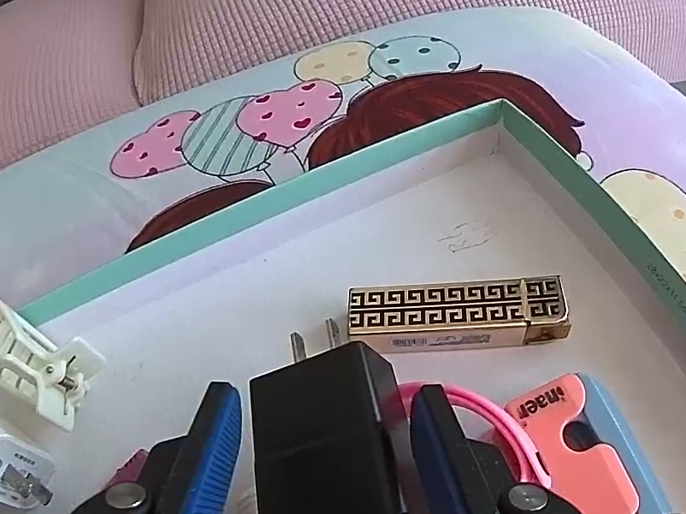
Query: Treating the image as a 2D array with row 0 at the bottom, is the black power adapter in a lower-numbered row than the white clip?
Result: yes
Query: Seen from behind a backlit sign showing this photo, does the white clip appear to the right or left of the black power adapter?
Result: right
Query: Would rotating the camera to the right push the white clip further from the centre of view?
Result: yes
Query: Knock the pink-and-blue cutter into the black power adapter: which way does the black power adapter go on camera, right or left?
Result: left
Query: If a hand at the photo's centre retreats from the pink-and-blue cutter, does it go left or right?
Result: left
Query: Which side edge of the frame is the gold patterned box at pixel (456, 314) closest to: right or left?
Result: right
